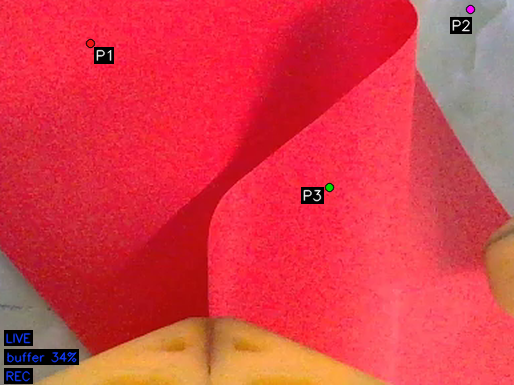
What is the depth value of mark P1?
8.6 cm.
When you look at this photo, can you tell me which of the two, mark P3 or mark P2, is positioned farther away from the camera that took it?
Mark P2 sits farther back.
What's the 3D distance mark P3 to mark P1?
I'd say 5.8 cm.
